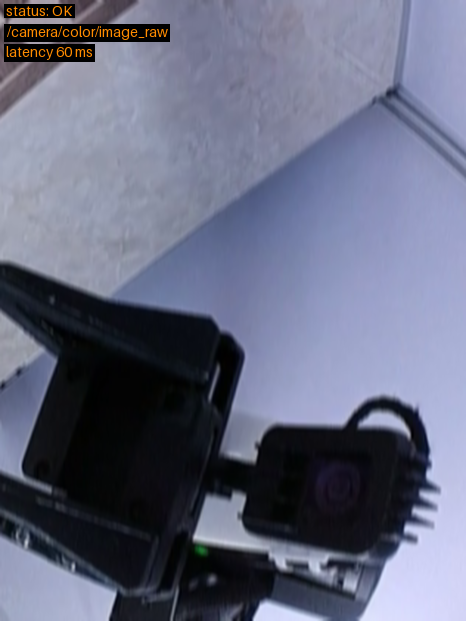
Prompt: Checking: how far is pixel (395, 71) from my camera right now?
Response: 65.2 cm

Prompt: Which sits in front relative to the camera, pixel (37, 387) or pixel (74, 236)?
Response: pixel (74, 236)

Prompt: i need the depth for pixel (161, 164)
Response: 47.5 cm

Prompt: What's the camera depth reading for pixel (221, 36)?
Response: 38.7 cm

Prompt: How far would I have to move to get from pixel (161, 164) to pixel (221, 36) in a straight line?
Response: 13.7 cm

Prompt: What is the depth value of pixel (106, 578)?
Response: 12.9 cm

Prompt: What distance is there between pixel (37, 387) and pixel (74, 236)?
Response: 28.9 cm

